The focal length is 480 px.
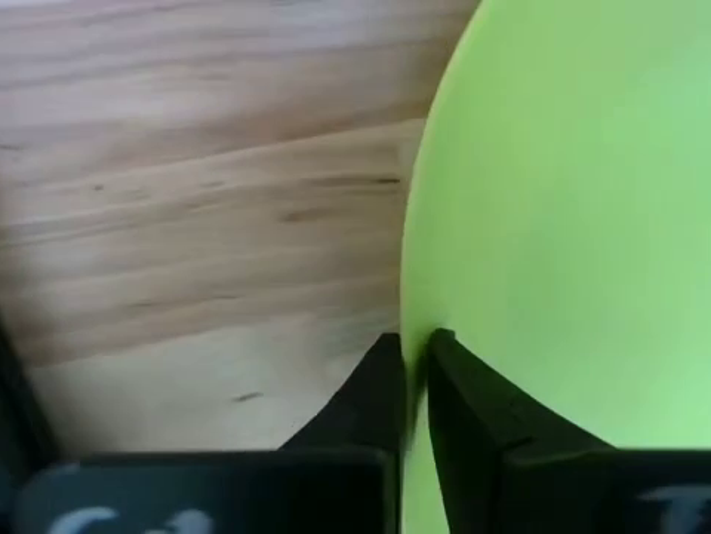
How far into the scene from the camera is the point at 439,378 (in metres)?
0.08

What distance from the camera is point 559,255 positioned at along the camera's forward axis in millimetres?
123

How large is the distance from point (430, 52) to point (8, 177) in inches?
4.24

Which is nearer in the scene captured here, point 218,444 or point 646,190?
point 646,190

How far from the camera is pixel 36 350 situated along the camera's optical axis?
0.426 ft

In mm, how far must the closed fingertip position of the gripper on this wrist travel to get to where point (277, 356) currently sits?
48

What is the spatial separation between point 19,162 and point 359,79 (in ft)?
0.28

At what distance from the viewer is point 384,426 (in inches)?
2.53

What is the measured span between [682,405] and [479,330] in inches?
2.94

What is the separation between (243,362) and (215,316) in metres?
0.02

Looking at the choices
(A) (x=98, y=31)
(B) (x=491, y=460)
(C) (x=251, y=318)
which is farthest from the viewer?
(C) (x=251, y=318)

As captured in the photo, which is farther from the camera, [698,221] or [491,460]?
[698,221]

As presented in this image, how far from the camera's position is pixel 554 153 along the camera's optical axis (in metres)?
0.12

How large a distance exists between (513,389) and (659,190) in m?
0.08

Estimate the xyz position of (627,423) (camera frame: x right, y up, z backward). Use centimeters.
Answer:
(8.0, -4.6, -13.8)

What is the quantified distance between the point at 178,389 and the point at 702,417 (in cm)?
15.8

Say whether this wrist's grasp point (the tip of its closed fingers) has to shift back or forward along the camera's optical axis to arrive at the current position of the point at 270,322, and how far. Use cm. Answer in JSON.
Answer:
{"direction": "forward", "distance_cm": 2.9}

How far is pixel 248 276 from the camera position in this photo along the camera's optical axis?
133 millimetres

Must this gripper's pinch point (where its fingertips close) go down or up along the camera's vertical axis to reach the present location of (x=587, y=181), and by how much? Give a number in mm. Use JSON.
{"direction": "up", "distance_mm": 42}

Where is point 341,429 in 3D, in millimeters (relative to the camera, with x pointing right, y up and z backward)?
(-2, -22, -63)

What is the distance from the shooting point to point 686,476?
0.03 metres

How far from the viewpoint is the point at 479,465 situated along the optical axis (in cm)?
6.4

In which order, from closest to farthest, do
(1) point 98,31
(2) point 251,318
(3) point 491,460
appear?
(3) point 491,460
(1) point 98,31
(2) point 251,318

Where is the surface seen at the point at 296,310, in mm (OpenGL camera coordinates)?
(-17, -12, -137)

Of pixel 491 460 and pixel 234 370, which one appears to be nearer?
pixel 491 460

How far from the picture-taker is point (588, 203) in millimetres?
122

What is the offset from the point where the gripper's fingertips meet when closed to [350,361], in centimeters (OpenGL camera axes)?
(-1.5, -0.8, -3.4)
